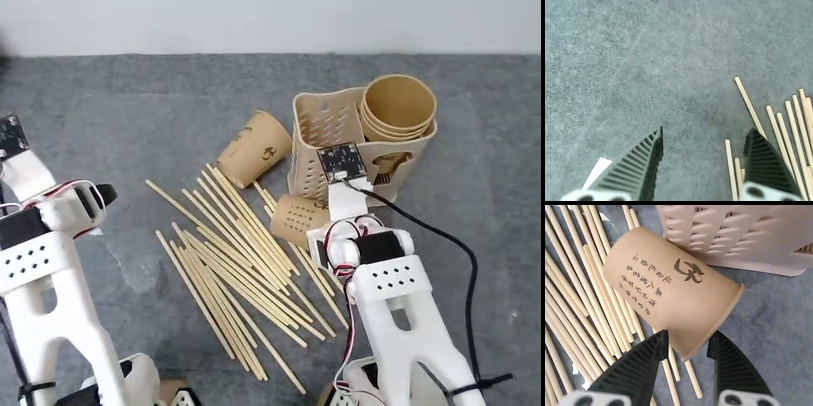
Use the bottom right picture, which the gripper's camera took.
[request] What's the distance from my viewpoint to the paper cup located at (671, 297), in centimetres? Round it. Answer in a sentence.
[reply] The z-distance from the camera to the paper cup located at (671, 297) is 12 cm.
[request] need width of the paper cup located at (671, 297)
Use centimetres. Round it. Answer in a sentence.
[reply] A gripper closing on the paper cup located at (671, 297) needs an opening of about 6 cm.
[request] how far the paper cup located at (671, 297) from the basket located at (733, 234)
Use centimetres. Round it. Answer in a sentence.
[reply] The vector from the paper cup located at (671, 297) to the basket located at (733, 234) has a length of 5 cm.
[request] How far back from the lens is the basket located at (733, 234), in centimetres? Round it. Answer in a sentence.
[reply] The basket located at (733, 234) lies at roughly 12 cm from the camera.
